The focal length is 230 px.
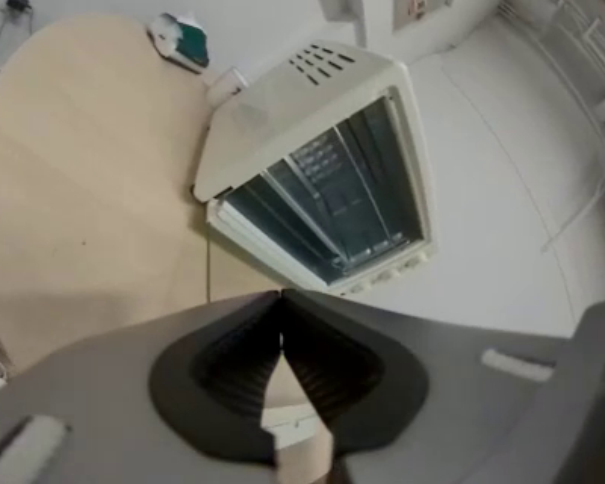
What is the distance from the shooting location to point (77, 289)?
108mm

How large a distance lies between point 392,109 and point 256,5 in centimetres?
98.0

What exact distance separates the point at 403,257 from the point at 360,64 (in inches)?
13.97

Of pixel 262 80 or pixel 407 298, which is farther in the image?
pixel 407 298

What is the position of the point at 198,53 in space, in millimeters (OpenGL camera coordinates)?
(-218, 396, -345)

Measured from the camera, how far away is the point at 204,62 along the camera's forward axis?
15.25 inches

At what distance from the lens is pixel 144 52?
239 mm

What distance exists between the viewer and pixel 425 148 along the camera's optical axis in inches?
9.49

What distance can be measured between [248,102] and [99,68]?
21.0cm

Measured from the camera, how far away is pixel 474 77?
4.166ft

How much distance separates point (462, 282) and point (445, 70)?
1569 mm

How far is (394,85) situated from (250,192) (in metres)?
0.23

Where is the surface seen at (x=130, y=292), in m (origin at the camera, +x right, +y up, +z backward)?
(-0.125, -0.045, -0.146)

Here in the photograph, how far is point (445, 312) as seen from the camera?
1.55 meters

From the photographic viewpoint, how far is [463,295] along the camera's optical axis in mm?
1506

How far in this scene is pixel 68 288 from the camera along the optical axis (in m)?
0.10

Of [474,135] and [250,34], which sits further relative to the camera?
[474,135]

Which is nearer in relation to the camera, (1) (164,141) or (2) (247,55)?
(1) (164,141)

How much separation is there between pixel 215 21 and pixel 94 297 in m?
1.07

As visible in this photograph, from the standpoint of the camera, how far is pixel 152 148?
0.21 metres

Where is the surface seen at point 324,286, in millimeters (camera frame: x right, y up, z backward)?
(43, -89, -464)

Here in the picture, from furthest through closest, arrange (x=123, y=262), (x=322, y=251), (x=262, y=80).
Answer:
(x=322, y=251)
(x=262, y=80)
(x=123, y=262)

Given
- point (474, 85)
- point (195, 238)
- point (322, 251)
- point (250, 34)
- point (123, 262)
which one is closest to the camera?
point (123, 262)
